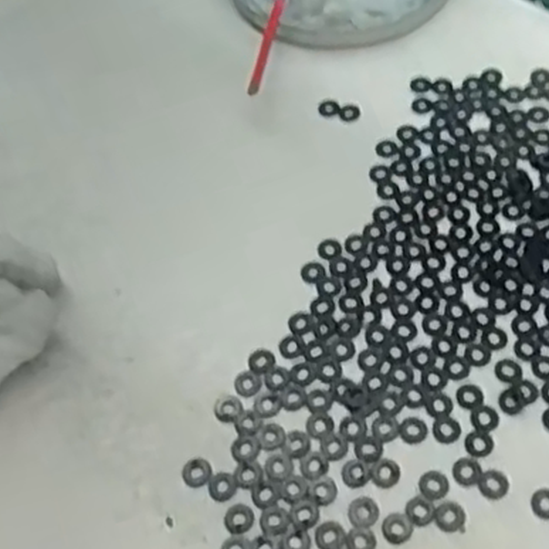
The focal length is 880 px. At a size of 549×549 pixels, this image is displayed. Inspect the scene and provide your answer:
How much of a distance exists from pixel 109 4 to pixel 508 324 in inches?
11.30

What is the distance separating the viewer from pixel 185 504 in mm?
331

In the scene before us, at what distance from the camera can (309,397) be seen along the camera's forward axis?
346 mm

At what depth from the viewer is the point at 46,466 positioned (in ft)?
1.132

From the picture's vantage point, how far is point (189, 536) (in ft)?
1.062

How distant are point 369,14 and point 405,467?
0.245 metres

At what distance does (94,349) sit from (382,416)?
0.123 metres

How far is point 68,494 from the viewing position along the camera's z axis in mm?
339

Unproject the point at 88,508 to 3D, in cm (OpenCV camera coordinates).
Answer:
(-6.7, 8.4, 33.5)

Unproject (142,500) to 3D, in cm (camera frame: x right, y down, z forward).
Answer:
(-4.7, 8.1, 33.4)

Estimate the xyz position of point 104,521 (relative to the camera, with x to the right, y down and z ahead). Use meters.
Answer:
(-0.060, 0.088, 0.332)

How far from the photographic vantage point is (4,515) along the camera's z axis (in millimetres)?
338

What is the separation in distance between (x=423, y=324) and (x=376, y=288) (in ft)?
0.085

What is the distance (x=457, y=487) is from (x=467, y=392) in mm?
37

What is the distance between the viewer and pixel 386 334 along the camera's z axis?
1.171 ft

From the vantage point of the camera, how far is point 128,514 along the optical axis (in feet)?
1.088

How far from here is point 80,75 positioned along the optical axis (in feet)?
1.559

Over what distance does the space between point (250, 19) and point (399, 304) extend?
0.185 metres
